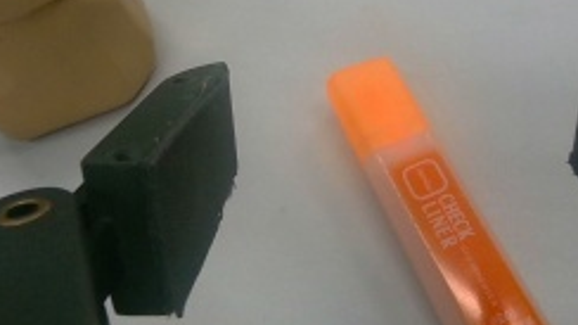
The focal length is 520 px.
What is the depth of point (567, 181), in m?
0.177
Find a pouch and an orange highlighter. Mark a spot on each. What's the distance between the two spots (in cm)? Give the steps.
Pouch: at (13, 15), depth ≈ 14.9 cm
Orange highlighter: at (437, 207), depth ≈ 15.4 cm
Difference across the image ≈ 13.6 cm
Depth difference = 15.4 - 14.9 = 0.5 cm
Distance = sqrt(difference across the image^2 + depth difference^2) = sqrt(13.6^2 + 0.5^2) = 13.6 cm
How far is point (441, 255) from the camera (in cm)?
14.6
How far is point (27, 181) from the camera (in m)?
0.184
